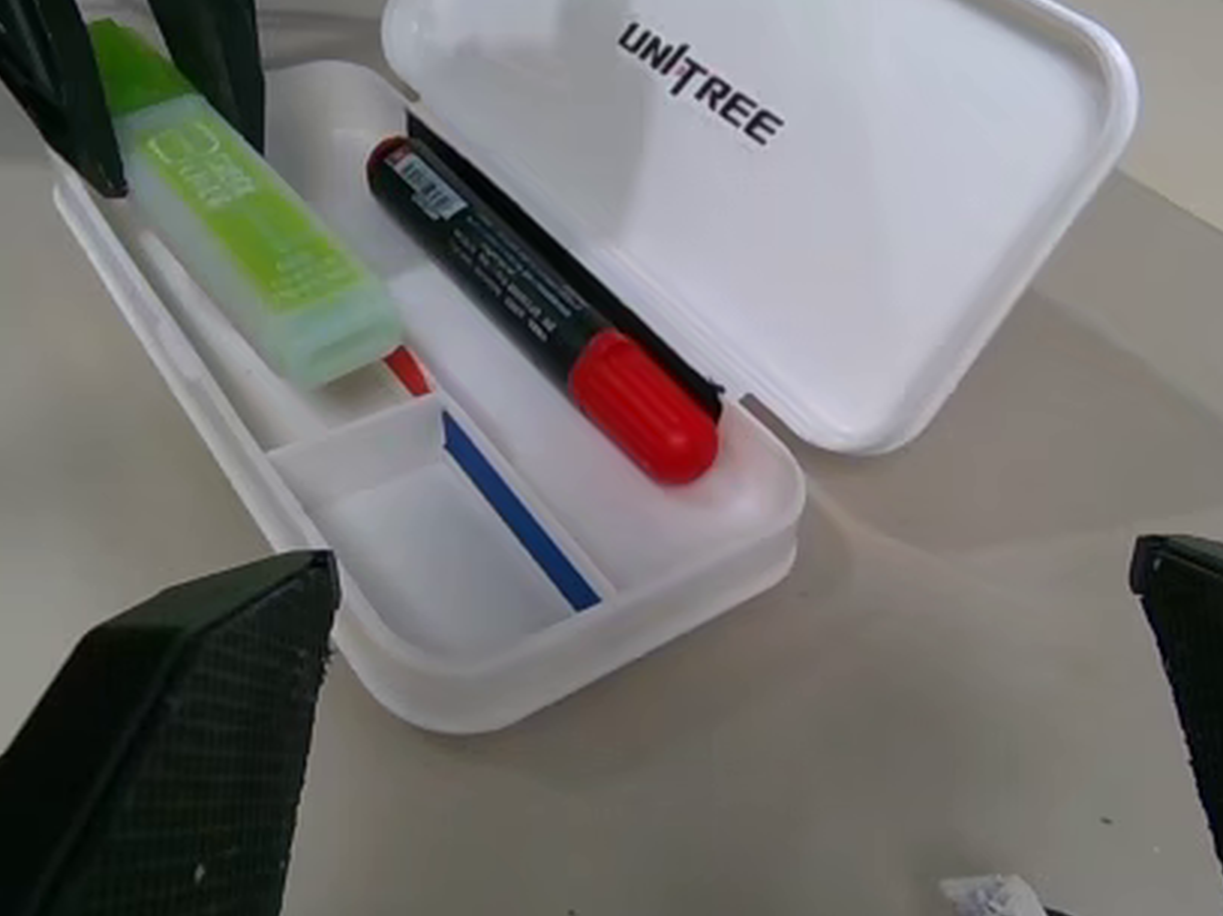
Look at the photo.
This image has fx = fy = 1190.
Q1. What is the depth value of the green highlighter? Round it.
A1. 0.21 m

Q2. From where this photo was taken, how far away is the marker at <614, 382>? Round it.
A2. 0.23 m

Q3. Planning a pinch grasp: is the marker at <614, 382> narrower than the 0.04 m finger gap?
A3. Yes

